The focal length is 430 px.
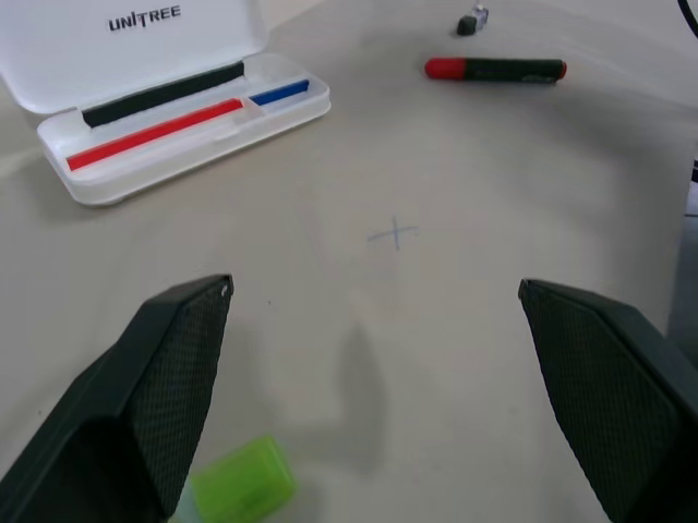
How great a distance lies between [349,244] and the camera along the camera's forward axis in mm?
261

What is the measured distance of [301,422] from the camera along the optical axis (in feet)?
0.64

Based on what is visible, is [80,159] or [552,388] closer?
[552,388]

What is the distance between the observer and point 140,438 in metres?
0.06

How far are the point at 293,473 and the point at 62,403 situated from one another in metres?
0.14

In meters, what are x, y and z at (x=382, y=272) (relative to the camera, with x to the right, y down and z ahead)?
(0.019, 0.006, 0.248)

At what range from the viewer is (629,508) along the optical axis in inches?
2.54

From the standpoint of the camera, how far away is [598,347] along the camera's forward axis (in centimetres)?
7.3

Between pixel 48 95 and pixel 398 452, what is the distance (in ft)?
1.04

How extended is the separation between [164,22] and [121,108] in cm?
7.0

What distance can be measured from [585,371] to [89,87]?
0.35 metres

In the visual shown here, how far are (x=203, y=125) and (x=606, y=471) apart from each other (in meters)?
0.33

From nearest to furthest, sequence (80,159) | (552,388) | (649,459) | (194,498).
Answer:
(649,459) → (552,388) → (194,498) → (80,159)

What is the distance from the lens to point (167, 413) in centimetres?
6.7

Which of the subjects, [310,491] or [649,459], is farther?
[310,491]

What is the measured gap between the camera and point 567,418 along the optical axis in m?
0.08

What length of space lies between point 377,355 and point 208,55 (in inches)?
11.18

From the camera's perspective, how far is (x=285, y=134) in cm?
32.9

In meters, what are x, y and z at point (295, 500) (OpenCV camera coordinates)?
(-0.022, 0.096, 0.171)

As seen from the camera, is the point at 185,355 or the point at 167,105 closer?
the point at 185,355

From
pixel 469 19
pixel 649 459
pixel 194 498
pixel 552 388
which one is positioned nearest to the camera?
pixel 649 459

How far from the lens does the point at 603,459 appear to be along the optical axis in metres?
0.07

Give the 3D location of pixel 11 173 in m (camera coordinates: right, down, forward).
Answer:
(-0.234, -0.062, 0.294)
